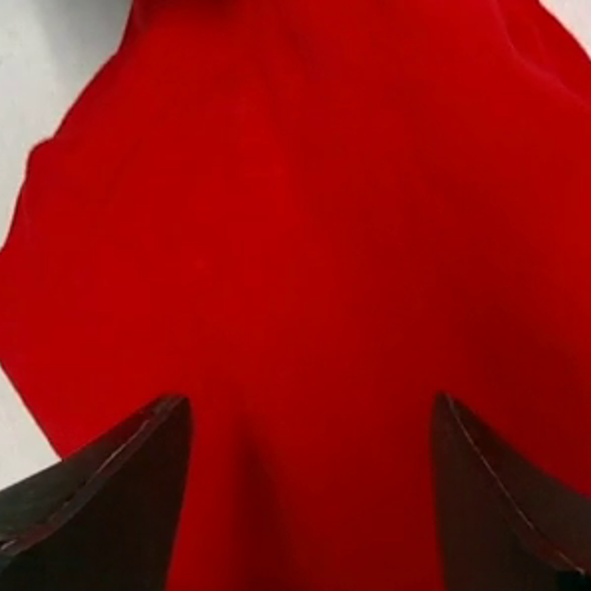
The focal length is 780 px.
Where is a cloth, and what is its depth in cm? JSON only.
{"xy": [383, 239], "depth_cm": 19.0}
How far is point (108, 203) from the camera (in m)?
0.227
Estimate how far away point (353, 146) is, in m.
0.190
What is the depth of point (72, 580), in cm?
8.5
